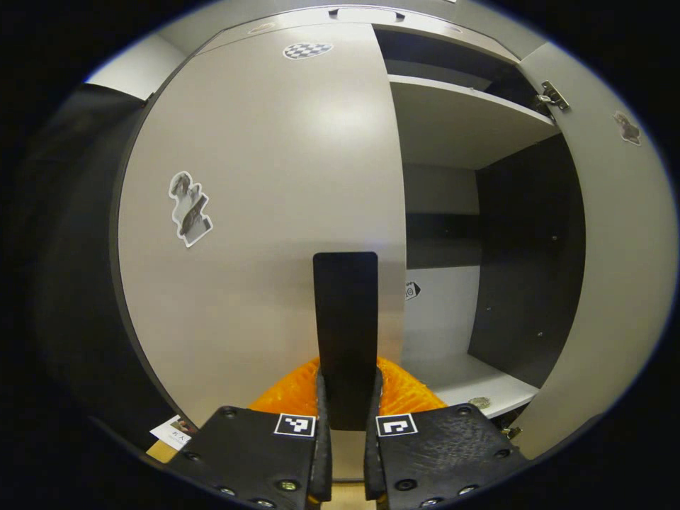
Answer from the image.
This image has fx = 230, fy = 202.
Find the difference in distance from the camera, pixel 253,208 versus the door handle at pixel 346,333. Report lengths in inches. 1.3 inches
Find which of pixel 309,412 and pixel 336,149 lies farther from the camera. pixel 336,149
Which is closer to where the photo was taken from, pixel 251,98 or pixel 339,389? pixel 339,389
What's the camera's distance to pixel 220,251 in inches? 5.6 inches
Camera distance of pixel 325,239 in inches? 5.7 inches
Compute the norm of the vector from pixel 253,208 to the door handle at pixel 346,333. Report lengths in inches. 4.2 inches
